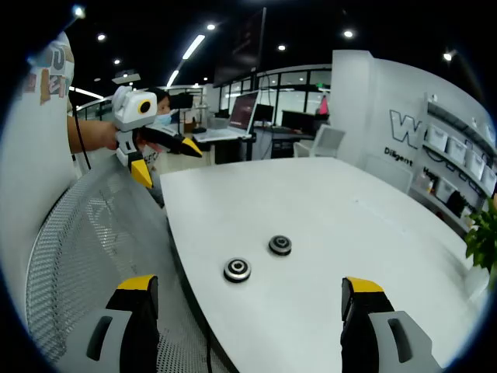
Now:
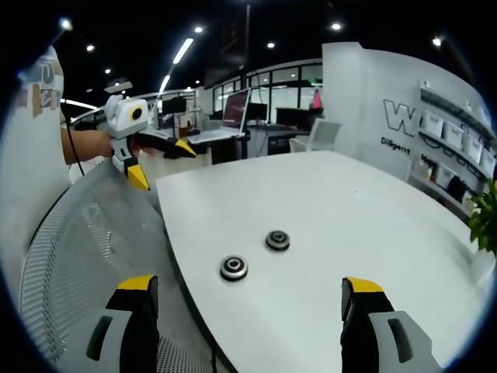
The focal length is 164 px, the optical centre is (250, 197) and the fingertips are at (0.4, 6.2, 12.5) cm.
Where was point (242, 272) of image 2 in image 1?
[245, 275]
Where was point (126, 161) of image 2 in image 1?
[131, 155]
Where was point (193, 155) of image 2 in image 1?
[200, 154]
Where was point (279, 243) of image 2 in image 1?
[282, 248]
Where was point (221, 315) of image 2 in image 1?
[224, 315]
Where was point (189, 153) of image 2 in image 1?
[196, 152]
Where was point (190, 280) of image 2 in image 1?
[193, 280]
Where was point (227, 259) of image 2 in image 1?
[232, 261]
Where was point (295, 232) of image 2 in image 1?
[297, 237]
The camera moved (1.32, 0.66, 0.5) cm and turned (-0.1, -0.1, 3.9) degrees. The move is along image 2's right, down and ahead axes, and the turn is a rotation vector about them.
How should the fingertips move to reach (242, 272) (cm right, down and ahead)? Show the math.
Match in image 1: (245, 275)
Lens distortion: small
Without the rotation = (245, 275) rotated by (0.1, 0.1, -3.9) degrees = (251, 275)
Disparity in x = 251 - 242 = 9 px, too small to triangulate
Depth: about 22.2 cm
Right of the camera: about -1.2 cm
Down from the camera: about 11.0 cm
Offset = (right, down, depth) - fingertips = (-1.2, 11.0, 22.2) - (0.4, 6.2, 12.5) = (-1.6, 4.8, 9.7) cm
If I closed now, would that point be between the fingertips? no
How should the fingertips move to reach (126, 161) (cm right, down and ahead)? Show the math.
Match in image 1: (131, 155)
Lens distortion: too large to triangulate
Depth: about 20.0 cm
Right of the camera: about -19.4 cm
Down from the camera: about -5.7 cm
Offset = (right, down, depth) - fingertips = (-19.4, -5.7, 20.0) - (0.4, 6.2, 12.5) = (-19.8, -11.9, 7.5) cm
If I closed now, would that point be between the fingertips? no
